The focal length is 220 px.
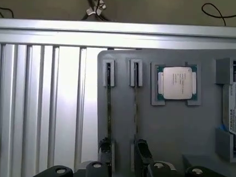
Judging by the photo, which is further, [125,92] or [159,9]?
[159,9]

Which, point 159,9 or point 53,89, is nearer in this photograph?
point 53,89

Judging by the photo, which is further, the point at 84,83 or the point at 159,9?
the point at 159,9

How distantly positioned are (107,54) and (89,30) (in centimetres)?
4.5

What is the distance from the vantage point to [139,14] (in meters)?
1.157

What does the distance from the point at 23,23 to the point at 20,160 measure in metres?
0.200

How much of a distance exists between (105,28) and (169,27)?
0.090 metres

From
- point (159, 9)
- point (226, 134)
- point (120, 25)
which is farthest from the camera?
point (159, 9)

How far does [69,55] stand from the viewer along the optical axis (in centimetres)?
30.5

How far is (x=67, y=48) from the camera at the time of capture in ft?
1.001

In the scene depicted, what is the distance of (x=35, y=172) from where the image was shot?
309mm

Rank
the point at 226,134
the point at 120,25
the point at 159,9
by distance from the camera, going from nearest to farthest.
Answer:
1. the point at 226,134
2. the point at 120,25
3. the point at 159,9

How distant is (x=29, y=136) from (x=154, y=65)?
0.673 feet

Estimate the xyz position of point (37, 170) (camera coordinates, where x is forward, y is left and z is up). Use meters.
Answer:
(0.309, 0.117, -0.119)

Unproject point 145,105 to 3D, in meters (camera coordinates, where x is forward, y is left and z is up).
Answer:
(0.298, -0.038, -0.023)

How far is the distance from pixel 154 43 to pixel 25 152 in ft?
0.800

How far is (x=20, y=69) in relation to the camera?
304 millimetres

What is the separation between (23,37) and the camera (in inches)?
11.92

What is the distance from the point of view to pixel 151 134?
29.9 centimetres

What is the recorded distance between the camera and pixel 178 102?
0.980ft

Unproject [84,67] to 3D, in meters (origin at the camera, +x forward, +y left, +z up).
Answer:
(0.308, 0.049, 0.030)

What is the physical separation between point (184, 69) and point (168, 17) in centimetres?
96.4

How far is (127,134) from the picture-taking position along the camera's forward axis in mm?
298
